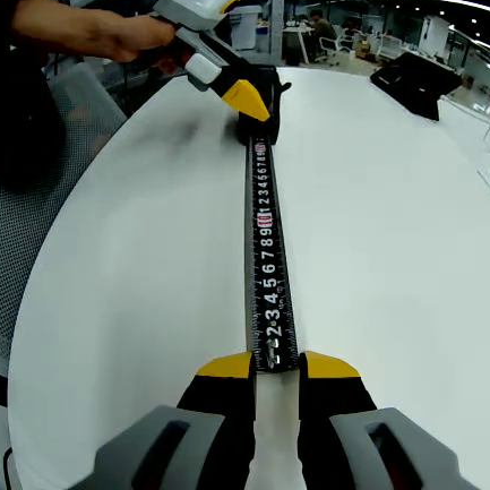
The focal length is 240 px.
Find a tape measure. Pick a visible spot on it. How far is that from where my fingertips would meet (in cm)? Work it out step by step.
Where the fingertips would meet: at (286, 344), depth ≈ 12.5 cm
Tape measure: at (274, 349), depth ≈ 10.9 cm
Ahead = object depth - fingertip depth = 10.9 - 12.5 = -1.6 cm
Right of the fingertips ≈ -0.6 cm
Down from the fingertips ≈ -0.5 cm
Straight-line distance = √(ahead² + right² + down²) = √((-1.6)² + (-0.6)² + (-0.5)²) = 1.8 cm
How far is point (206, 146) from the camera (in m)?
0.252
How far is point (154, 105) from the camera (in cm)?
35.6
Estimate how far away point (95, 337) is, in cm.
11.7
